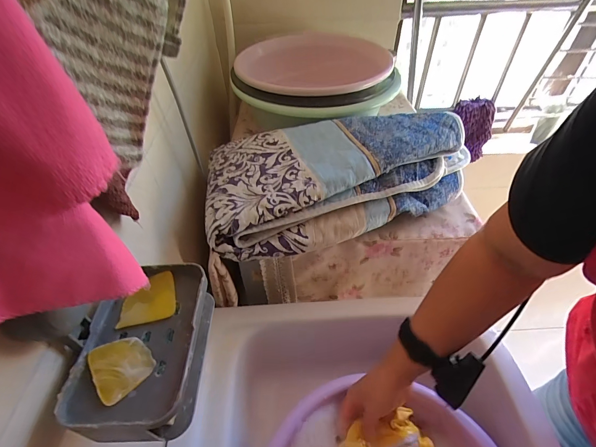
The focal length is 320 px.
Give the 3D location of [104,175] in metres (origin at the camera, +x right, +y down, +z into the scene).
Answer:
(-0.094, -0.023, 0.153)

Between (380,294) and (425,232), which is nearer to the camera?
(425,232)

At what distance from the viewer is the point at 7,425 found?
0.661ft

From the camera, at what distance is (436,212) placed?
55.6 centimetres

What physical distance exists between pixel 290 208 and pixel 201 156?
25.09 inches

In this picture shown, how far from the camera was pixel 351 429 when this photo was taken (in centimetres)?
44.4

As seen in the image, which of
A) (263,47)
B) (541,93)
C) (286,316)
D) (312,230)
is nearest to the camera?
(312,230)

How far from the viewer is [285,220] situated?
46.3 cm

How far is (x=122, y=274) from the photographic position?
19.9 centimetres

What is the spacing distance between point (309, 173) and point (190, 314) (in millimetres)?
283

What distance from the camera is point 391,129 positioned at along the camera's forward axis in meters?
0.520

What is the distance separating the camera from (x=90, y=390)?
9.18 inches

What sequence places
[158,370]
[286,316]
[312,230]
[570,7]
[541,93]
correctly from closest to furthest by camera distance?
[158,370] → [312,230] → [286,316] → [570,7] → [541,93]

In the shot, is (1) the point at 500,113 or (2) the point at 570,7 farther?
(1) the point at 500,113

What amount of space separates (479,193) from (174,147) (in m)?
1.061

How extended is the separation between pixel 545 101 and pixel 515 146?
6.37 inches

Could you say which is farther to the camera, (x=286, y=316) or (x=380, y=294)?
(x=380, y=294)

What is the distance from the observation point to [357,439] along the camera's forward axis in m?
0.436

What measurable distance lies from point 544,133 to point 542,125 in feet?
0.108

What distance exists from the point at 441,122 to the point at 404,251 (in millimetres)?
224

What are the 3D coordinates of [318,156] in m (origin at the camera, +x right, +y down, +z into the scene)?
(0.033, -0.111, 0.519)

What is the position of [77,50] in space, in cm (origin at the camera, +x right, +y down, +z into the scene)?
(-13.4, -10.6, 19.3)

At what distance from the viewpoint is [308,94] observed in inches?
23.23
